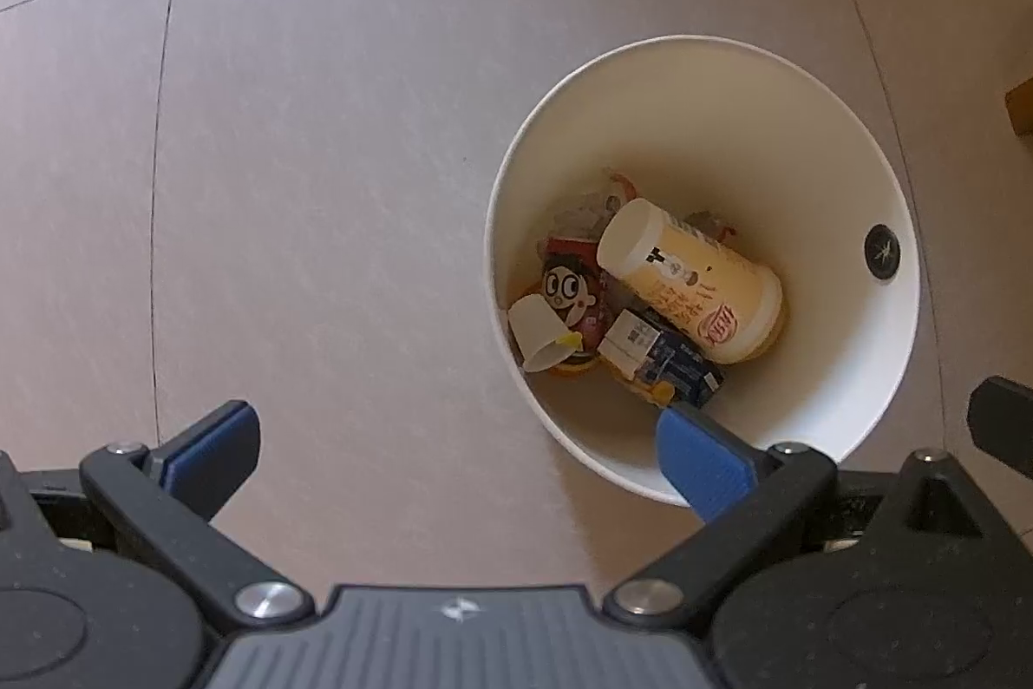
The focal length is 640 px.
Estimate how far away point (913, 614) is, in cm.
4.8
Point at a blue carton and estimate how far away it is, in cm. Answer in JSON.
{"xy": [666, 357], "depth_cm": 41.8}
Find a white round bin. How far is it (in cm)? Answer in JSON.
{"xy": [797, 89], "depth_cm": 31.8}
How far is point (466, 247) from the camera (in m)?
0.549
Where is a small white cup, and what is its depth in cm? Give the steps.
Pixel: (537, 331)
Edge pixels: (532, 294), (555, 366)
Apparent span = sqrt((555 - 532)^2 + (366 - 294)^2) = 76 px
Actual span: about 5.2 cm
Depth = focal length * actual span / apparent span = 640 * 5.2 / 76 = 43.8 cm
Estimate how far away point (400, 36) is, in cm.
58.9
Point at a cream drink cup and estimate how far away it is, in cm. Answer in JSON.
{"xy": [691, 285], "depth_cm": 39.5}
